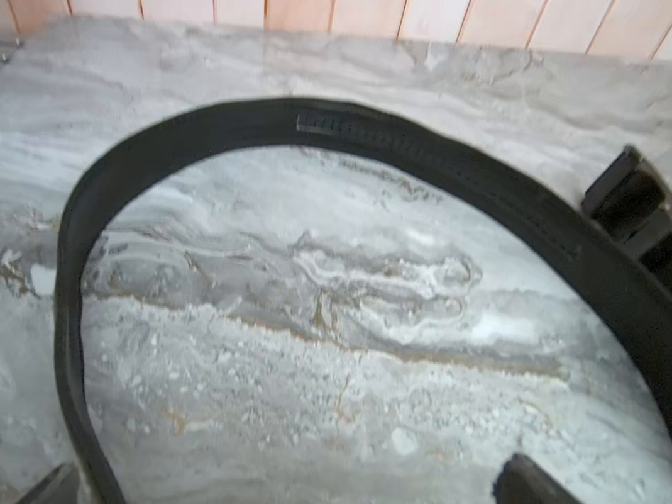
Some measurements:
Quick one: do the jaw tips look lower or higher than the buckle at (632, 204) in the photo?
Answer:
Lower.
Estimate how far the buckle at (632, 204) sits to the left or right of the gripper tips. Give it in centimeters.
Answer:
19.4cm to the right.
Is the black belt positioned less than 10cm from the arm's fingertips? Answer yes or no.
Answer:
No.
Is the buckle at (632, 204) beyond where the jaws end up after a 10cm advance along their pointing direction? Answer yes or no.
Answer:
Yes.
